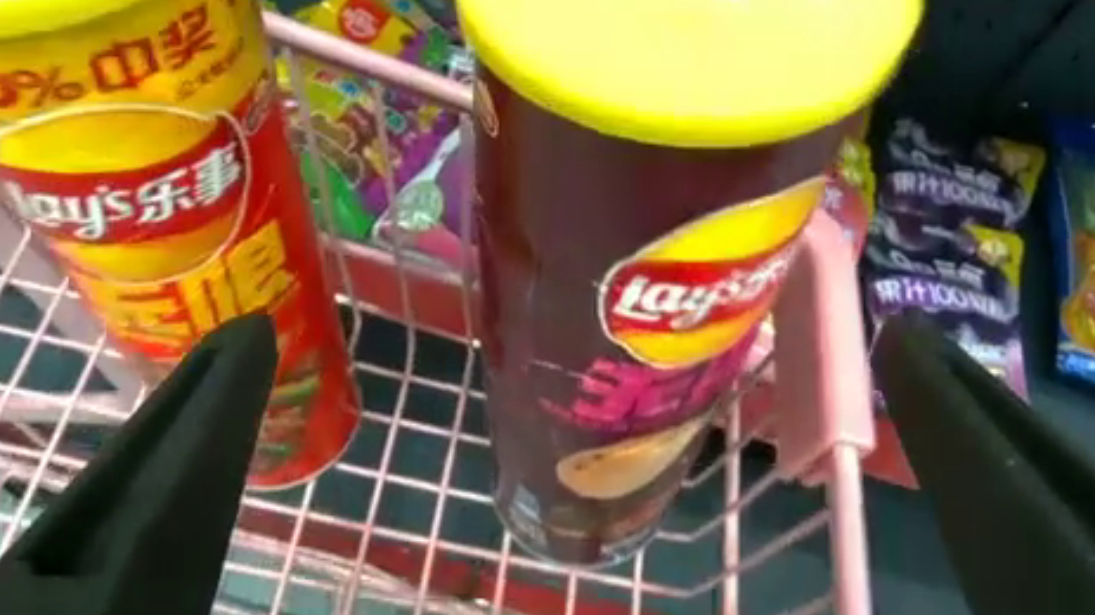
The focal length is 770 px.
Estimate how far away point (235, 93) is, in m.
0.159
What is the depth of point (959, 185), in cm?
55.5
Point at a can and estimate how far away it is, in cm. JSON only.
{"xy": [74, 46], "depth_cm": 13.2}
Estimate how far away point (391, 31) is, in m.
0.527
